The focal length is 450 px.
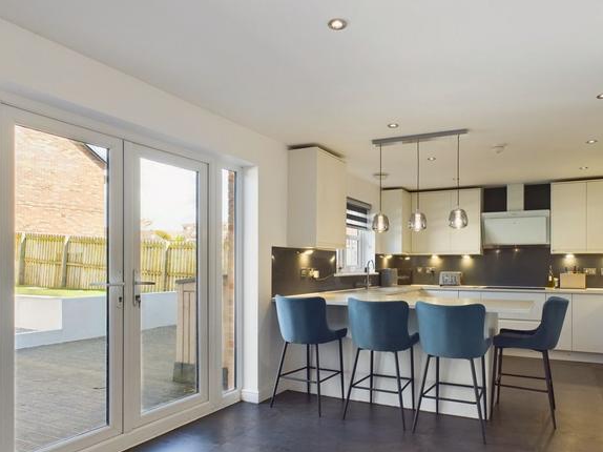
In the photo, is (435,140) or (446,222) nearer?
(435,140)

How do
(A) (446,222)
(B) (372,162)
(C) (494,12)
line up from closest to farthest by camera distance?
(C) (494,12)
(B) (372,162)
(A) (446,222)

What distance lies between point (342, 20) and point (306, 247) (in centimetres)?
267

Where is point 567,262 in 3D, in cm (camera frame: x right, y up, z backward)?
(389, -53, -603)

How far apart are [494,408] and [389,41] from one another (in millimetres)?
3029

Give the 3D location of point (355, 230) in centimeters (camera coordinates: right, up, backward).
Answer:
(82, -9, -639)

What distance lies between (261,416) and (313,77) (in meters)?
2.68

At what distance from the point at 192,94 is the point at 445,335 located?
2.50 metres

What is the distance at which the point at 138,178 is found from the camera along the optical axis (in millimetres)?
3341

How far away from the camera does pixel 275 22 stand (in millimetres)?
2344

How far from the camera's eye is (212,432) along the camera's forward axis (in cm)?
336

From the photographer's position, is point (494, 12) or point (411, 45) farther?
point (411, 45)

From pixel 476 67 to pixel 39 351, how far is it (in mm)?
3097

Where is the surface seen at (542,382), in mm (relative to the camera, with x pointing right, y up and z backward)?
(2660, -1715, -4470)

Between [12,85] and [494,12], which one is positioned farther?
[12,85]

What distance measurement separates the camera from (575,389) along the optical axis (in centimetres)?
410

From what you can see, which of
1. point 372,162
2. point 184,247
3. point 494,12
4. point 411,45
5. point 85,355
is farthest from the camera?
point 372,162

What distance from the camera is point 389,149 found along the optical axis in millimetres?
4698

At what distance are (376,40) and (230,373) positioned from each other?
3111 mm

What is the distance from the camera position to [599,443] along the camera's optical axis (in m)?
2.80

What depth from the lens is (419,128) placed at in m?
3.99

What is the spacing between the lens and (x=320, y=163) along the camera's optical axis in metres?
4.60

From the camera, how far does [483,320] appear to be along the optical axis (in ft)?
9.69
